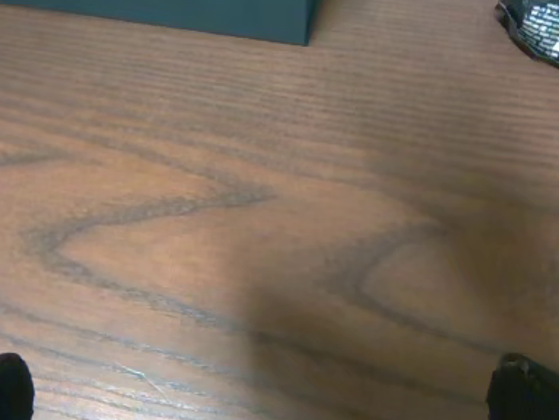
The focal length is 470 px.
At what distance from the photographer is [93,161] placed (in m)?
0.232

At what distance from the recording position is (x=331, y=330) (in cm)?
19.9

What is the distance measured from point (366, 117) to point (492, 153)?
0.063 meters

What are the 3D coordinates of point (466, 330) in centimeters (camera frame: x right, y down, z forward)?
(7.7, 5.0, 19.8)

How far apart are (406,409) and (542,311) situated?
0.234 ft

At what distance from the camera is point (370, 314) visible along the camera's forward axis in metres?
0.202

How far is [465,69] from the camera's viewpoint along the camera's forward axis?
0.250 m

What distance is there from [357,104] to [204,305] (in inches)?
4.94

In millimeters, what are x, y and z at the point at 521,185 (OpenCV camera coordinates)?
(112, -11, 224)

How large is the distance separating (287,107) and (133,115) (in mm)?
80

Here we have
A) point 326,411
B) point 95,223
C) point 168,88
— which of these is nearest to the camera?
point 326,411

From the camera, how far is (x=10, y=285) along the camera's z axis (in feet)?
0.682

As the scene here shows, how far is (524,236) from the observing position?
0.214 meters

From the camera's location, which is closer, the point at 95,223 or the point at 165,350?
the point at 165,350

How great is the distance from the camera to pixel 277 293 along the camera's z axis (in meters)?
0.205

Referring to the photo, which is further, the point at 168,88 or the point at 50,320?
the point at 168,88

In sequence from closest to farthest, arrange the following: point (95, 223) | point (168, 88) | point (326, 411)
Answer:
point (326, 411) < point (95, 223) < point (168, 88)

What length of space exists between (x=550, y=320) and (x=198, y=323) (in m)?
0.148

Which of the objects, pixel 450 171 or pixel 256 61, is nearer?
pixel 450 171

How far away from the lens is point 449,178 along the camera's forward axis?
22.6 centimetres

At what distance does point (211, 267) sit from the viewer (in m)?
0.210

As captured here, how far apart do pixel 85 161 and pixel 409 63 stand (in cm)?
17.5

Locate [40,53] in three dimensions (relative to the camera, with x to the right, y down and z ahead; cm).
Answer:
(-13.5, -8.8, 26.0)
